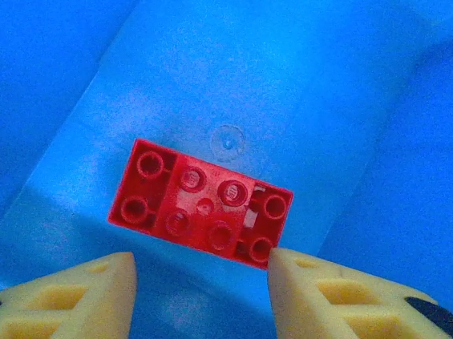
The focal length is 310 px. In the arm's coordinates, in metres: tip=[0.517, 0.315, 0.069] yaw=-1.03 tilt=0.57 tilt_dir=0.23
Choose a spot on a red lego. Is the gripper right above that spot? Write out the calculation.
Red lego: at (180, 199)
Going straight down, the gripper lands at: (192, 250)
Error right in the picture ~ -0.003 m
Error up in the picture ~ 0.018 m
Picture right, in the arm's axes = (cos(yaw), sin(yaw)) = (cos(-1.03), sin(-1.03)) = (0.515, -0.857)
Picture up, in the arm's axes = (-sin(yaw), cos(yaw)) = (0.857, 0.515)
Move = error right * picture right + error up * picture up = -0.003 * (0.515, -0.857) + 0.018 * (0.857, 0.515) = (0.014, 0.012) m
Target = tip + move = (0.517, 0.315) + (0.014, 0.012) = (0.531, 0.327) m
Distance to move = sqrt(0.014**2 + 0.012**2) = 0.018 m
Lined up (within 0.02 m)? 0.018 < 0.02, so yes
